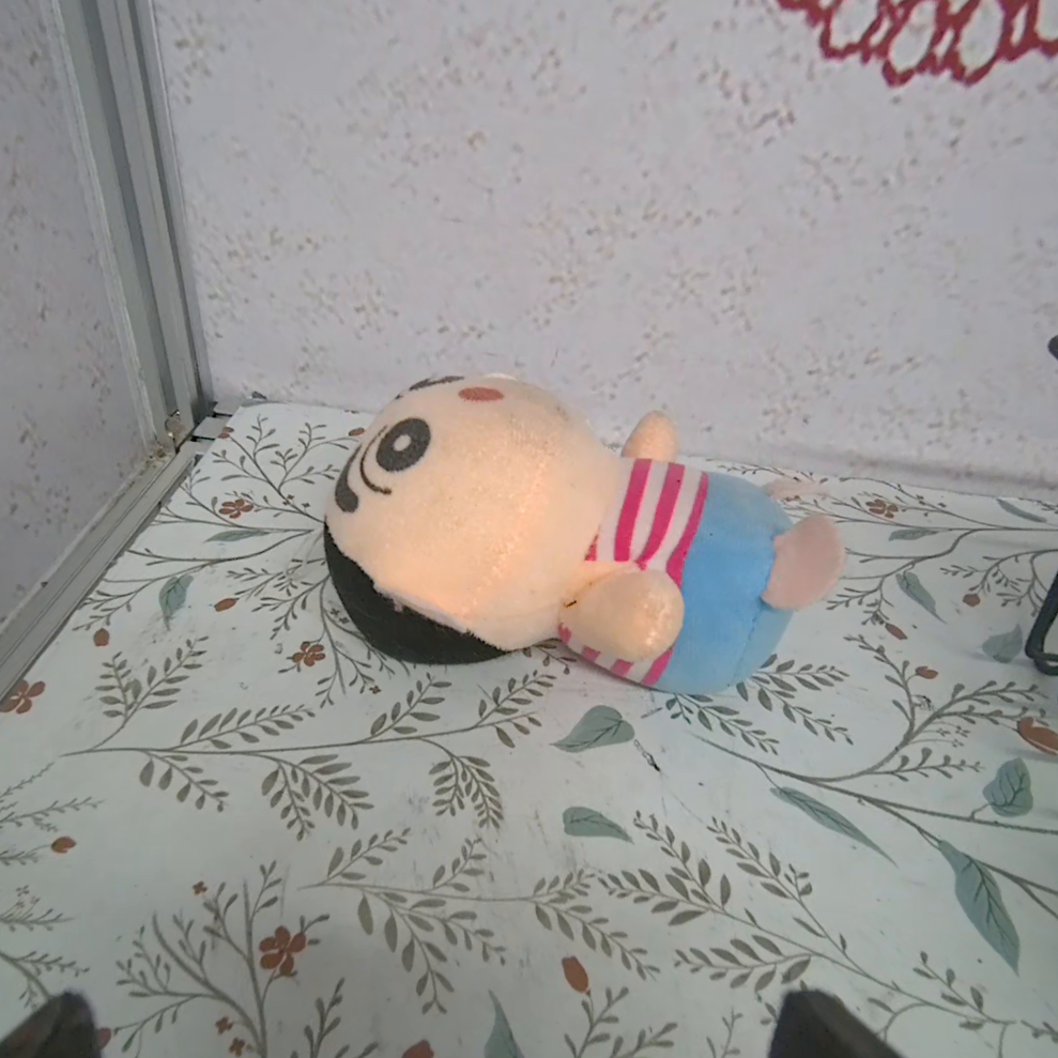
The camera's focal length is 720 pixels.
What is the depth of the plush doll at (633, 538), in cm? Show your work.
Actual span ≈ 16.3 cm
Edge pixels: (330, 504), (842, 562)
Apparent span = sqrt((842 - 330)^2 + (562 - 504)^2) = 515 px
Depth = focal length * actual span / apparent span = 720 * 16.3 / 515 = 22.8 cm
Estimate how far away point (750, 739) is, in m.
0.270
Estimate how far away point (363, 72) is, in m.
0.363
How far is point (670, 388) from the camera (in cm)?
43.5
